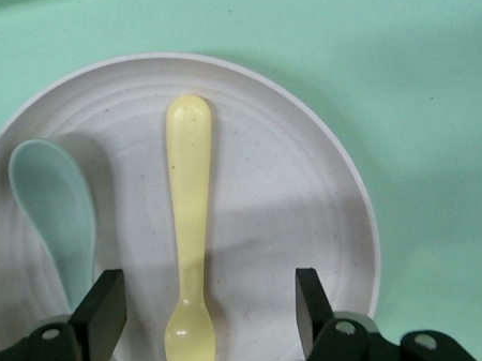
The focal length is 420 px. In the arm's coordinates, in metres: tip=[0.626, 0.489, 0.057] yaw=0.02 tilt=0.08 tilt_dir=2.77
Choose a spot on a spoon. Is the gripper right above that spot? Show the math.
Spoon: at (54, 197)
Going straight down, the gripper lands at: (222, 241)
Offset right in the image ≈ -0.079 m
Offset up in the image ≈ 0.027 m
Image right, in the arm's axes = (cos(yaw), sin(yaw)) = (cos(0.02), sin(0.02)) = (1.000, 0.020)
Image up, in the arm's axes = (-sin(yaw), cos(yaw)) = (-0.020, 1.000)
Move = offset right × image right + offset up × image up = -0.079 × (1.000, 0.020) + 0.027 × (-0.020, 1.000) = (-0.080, 0.025) m
Target = tip + move = (0.626, 0.489) + (-0.080, 0.025) = (0.546, 0.514) m
Distance to move = √((-0.080)² + 0.025²) = 0.084 m
Lined up (within 0.02 m)? 0.084 ≥ 0.02, so no
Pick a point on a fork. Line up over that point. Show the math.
Fork: at (189, 197)
Going straight down, the gripper lands at: (222, 241)
Offset right in the image ≈ -0.015 m
Offset up in the image ≈ 0.025 m
Image right, in the arm's axes = (cos(yaw), sin(yaw)) = (cos(0.02), sin(0.02)) = (1.000, 0.020)
Image up, in the arm's axes = (-sin(yaw), cos(yaw)) = (-0.020, 1.000)
Move = offset right × image right + offset up × image up = -0.015 × (1.000, 0.020) + 0.025 × (-0.020, 1.000) = (-0.015, 0.025) m
Target = tip + move = (0.626, 0.489) + (-0.015, 0.025) = (0.611, 0.514) m
Distance to move = √((-0.015)² + 0.025²) = 0.029 m
Lined up before moving (within 0.02 m)? 0.029 ≥ 0.02, so no
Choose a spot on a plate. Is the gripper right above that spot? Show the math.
Plate: at (267, 197)
Going straight down, the gripper lands at: (222, 241)
Offset right in the image ≈ 0.022 m
Offset up in the image ≈ 0.024 m
Image right, in the arm's axes = (cos(yaw), sin(yaw)) = (cos(0.02), sin(0.02)) = (1.000, 0.020)
Image up, in the arm's axes = (-sin(yaw), cos(yaw)) = (-0.020, 1.000)
Move = offset right × image right + offset up × image up = 0.022 × (1.000, 0.020) + 0.024 × (-0.020, 1.000) = (0.022, 0.024) m
Target = tip + move = (0.626, 0.489) + (0.022, 0.024) = (0.648, 0.513) m
Distance to move = √(0.022² + 0.024²) = 0.033 m
Lined up (within 0.02 m)? 0.033 ≥ 0.02, so no
